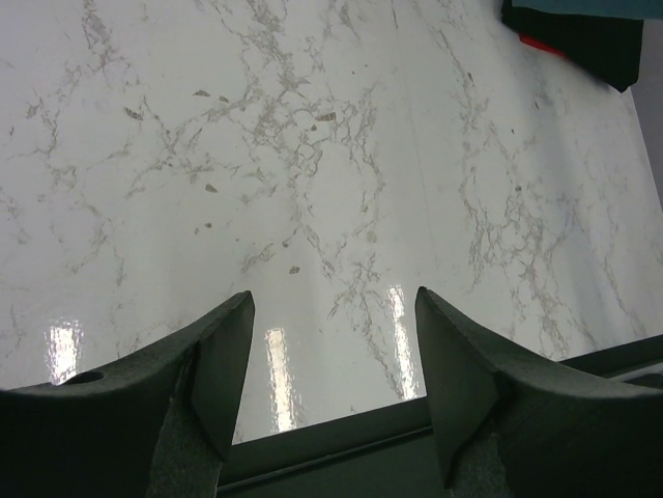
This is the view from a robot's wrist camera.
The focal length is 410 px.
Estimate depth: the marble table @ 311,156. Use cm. About 41.0 centimeters.
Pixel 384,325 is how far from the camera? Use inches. Around 16.2 inches.
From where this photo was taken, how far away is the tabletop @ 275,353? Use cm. About 35.7 centimeters.
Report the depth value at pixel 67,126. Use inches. 12.6 inches, roughly.
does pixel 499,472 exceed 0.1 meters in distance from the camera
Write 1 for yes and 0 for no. 0
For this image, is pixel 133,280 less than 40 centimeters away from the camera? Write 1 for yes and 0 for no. 1
